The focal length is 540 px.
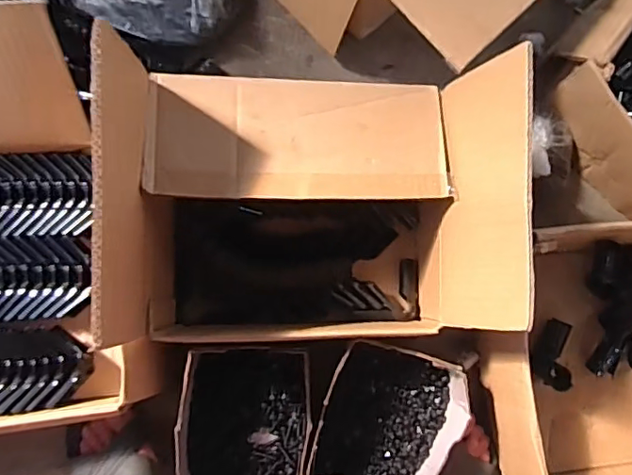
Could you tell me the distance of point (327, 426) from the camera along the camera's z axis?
668 mm

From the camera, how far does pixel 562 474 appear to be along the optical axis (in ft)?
2.21

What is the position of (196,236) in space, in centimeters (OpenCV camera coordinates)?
(-14.2, 0.1, 69.2)

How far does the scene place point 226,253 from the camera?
0.70 m

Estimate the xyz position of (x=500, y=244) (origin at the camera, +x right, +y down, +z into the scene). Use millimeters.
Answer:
(175, 7, 496)

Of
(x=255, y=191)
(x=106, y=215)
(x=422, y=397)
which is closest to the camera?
(x=106, y=215)

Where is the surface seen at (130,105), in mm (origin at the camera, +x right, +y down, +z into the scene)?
(-166, -119, 539)

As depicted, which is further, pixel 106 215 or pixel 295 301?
pixel 295 301

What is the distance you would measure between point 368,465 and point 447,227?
12.83 inches

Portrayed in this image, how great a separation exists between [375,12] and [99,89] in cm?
40.2

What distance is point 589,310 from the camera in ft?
2.29

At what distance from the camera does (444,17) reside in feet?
1.99

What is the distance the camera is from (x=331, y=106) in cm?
59.7

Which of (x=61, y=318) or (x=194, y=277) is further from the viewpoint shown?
(x=194, y=277)

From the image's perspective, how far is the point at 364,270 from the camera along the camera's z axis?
689 millimetres

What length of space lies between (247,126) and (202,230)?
16.4 centimetres

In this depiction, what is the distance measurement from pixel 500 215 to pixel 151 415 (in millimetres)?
473

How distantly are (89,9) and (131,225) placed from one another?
1.085ft

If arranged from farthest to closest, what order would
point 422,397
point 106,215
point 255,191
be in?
1. point 422,397
2. point 255,191
3. point 106,215

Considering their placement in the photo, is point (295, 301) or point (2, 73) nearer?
point (2, 73)

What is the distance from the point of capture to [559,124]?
0.70m

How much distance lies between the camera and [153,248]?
602mm

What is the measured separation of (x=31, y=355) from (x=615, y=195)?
29.08 inches
